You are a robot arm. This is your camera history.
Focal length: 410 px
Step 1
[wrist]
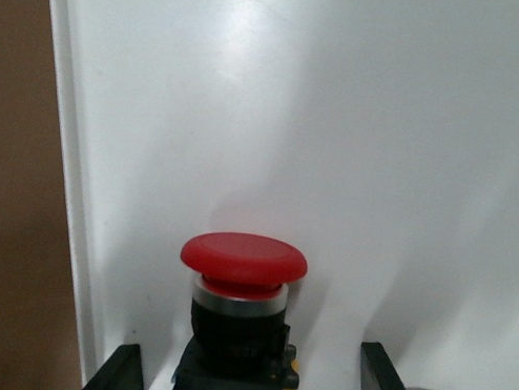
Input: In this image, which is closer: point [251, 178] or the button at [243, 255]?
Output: the button at [243, 255]
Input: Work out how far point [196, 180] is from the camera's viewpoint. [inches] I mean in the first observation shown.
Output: approx. 6.2 in
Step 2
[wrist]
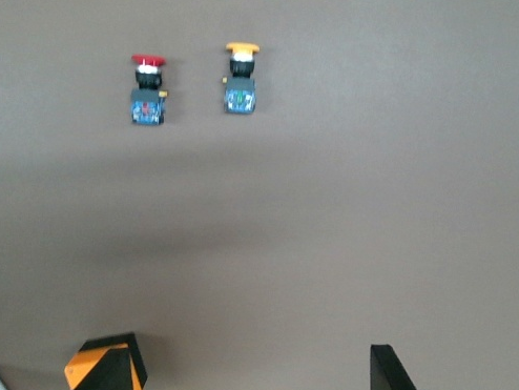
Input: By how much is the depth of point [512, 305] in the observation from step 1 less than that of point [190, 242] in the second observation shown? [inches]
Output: 15.2 in
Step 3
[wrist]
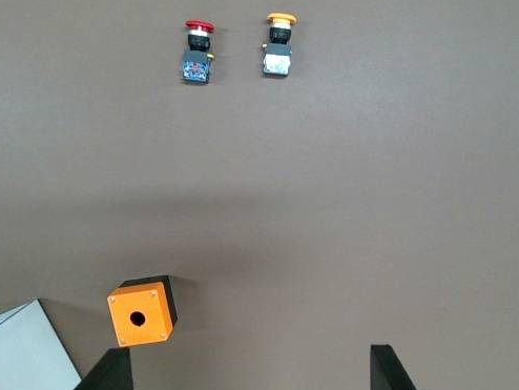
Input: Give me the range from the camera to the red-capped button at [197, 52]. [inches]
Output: approx. 21.8 in
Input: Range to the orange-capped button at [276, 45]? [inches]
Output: approx. 21.4 in
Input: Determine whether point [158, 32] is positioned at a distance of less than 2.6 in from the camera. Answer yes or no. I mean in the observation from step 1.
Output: no
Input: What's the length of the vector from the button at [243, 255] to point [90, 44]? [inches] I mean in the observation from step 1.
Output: approx. 3.8 in
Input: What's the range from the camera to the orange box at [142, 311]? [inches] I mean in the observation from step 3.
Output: approx. 22.6 in
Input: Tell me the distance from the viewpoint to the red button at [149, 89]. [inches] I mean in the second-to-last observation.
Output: approx. 19.2 in
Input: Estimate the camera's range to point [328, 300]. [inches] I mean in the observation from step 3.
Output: approx. 24.7 in
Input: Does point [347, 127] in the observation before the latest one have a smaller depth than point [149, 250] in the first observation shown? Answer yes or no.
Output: no
